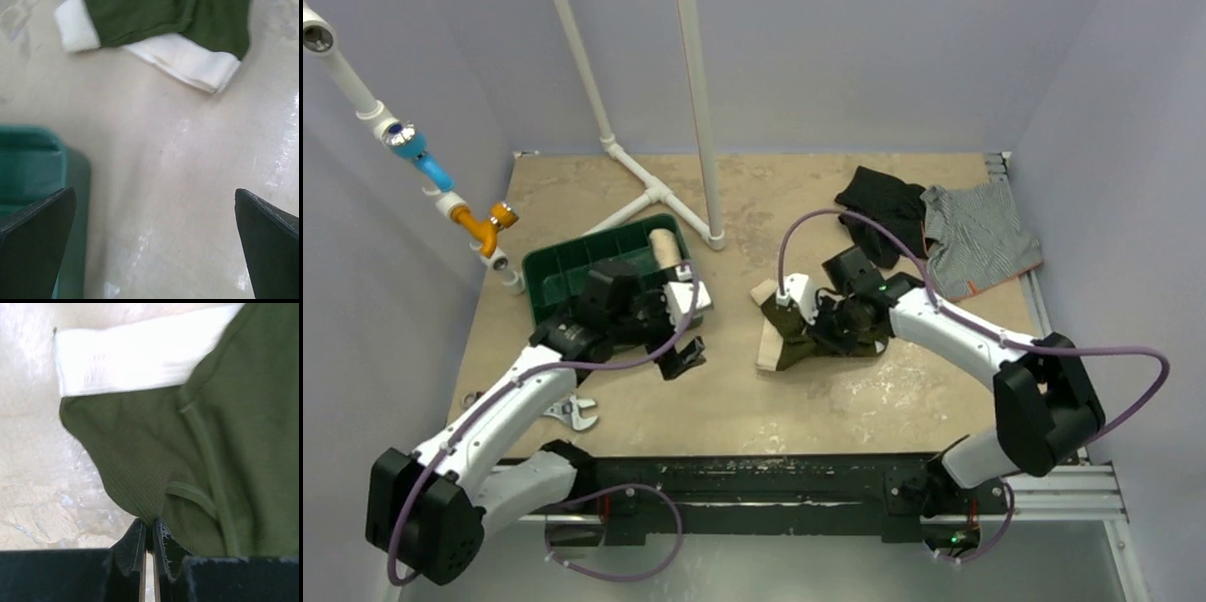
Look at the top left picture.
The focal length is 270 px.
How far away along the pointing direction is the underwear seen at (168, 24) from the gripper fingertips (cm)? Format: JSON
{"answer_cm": 21.5}

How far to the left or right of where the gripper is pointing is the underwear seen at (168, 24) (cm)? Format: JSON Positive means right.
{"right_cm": 0.8}

